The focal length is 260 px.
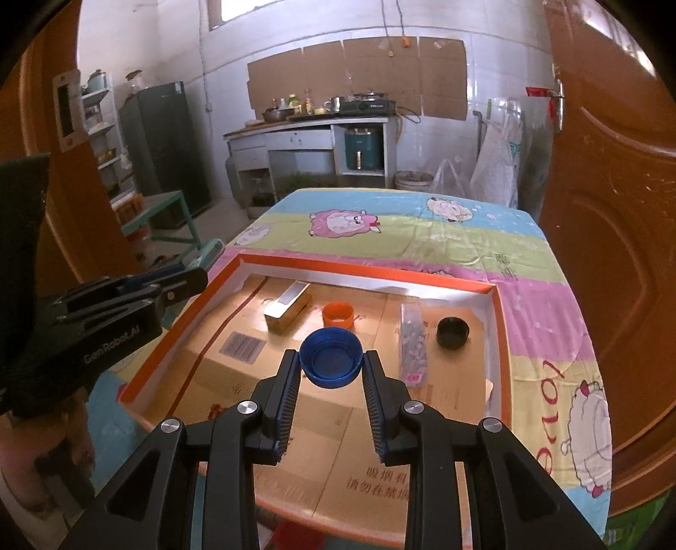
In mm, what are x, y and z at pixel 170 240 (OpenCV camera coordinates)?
(-1228, -367, 1670)

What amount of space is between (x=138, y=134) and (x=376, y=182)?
208.7cm

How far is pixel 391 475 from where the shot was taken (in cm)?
13.9

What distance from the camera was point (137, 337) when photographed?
94 mm

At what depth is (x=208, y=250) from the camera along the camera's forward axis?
7.29 inches

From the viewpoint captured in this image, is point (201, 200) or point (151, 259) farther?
point (201, 200)

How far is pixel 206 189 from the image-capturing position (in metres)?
2.474

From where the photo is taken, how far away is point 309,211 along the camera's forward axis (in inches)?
18.56

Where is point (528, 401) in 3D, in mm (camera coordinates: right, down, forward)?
(163, 94, 158)

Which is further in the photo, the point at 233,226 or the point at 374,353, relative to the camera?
the point at 233,226

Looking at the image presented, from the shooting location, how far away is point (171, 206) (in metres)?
2.089

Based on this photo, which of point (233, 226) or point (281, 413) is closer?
point (281, 413)

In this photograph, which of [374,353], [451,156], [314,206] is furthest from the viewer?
[451,156]

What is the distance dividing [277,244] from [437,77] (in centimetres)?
185.3

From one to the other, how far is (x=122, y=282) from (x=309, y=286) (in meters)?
0.182

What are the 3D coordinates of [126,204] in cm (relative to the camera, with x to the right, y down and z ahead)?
(-112.6, -46.5, 103.2)

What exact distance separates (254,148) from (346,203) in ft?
4.999

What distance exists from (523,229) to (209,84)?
287.2cm

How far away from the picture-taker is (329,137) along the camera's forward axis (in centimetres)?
140.6

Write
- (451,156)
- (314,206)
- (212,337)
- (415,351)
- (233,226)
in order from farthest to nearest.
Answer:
(233,226) → (451,156) → (314,206) → (212,337) → (415,351)

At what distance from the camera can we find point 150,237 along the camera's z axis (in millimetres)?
1618

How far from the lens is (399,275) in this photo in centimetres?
25.5

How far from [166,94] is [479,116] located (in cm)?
267.3
